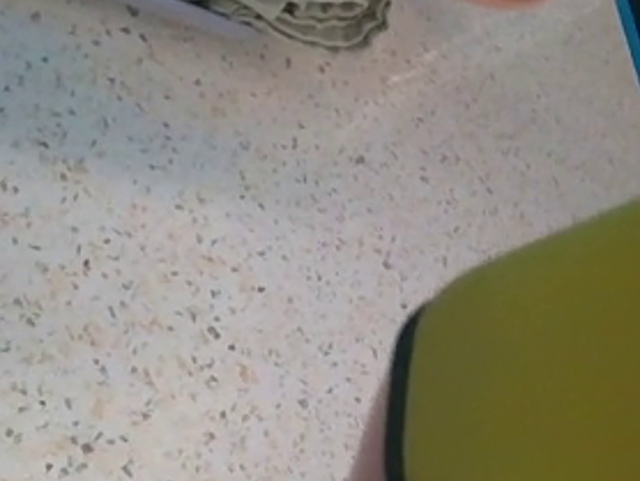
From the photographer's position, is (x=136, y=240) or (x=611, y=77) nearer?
(x=136, y=240)

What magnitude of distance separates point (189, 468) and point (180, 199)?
3.29 inches

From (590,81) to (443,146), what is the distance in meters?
0.238

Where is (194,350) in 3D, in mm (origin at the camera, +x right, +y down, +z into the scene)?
(-36, 32, 262)

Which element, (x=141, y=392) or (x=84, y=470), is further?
(x=141, y=392)

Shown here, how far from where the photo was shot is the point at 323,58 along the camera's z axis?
1.212ft

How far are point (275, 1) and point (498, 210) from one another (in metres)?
0.186

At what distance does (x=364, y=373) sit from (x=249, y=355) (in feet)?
0.181

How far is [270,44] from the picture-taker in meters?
0.345

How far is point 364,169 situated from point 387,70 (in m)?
0.065

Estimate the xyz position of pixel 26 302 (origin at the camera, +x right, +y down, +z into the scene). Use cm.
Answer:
(-7.3, 1.6, 22.7)

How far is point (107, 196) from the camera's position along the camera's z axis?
0.260m

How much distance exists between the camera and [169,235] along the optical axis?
0.271m

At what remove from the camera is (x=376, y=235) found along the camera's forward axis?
1.157 feet

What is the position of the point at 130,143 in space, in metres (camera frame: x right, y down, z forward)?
(-0.056, -0.028, 0.274)

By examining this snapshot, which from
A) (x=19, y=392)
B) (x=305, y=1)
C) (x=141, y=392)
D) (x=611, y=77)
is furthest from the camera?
(x=611, y=77)

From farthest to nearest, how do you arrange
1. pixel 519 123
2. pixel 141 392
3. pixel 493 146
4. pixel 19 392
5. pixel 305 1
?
pixel 519 123 → pixel 493 146 → pixel 305 1 → pixel 141 392 → pixel 19 392

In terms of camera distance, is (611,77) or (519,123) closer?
(519,123)

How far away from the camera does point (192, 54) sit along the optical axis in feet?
1.018

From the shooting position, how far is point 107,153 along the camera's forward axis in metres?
0.266

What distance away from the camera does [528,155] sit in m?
0.489

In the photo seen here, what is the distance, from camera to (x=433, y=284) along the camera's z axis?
37.2 centimetres

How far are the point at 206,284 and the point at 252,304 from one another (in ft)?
0.062
